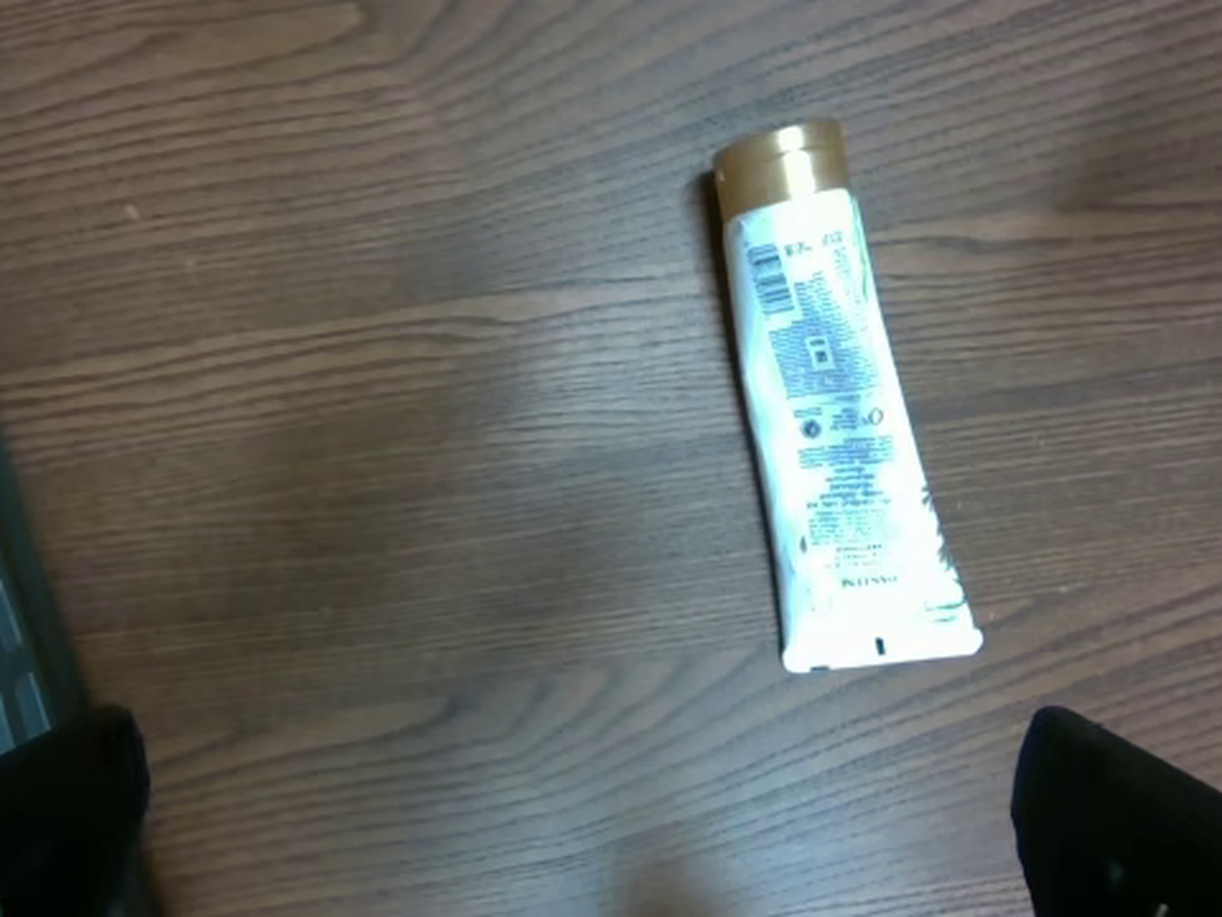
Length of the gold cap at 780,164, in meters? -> 0.047 m
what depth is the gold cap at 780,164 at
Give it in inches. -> 11.5 in
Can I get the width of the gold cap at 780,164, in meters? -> 0.025 m
